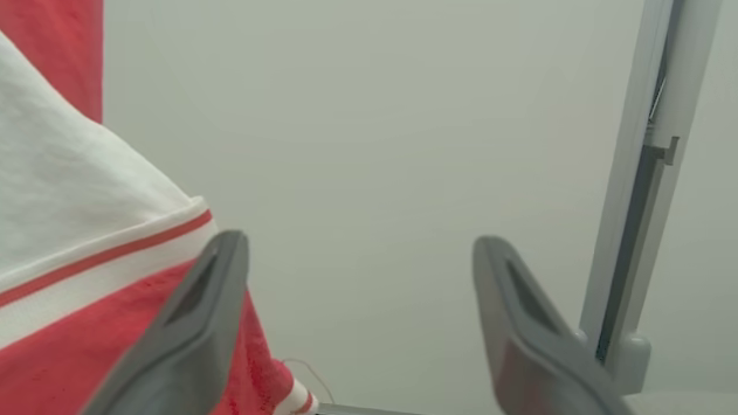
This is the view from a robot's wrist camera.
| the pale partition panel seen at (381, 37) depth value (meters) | 0.66 |
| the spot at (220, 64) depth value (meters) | 0.69 |
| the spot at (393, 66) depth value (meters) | 0.66 |
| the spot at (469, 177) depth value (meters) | 0.70 |
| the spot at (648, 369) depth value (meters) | 0.75 |
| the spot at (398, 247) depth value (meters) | 0.73 |
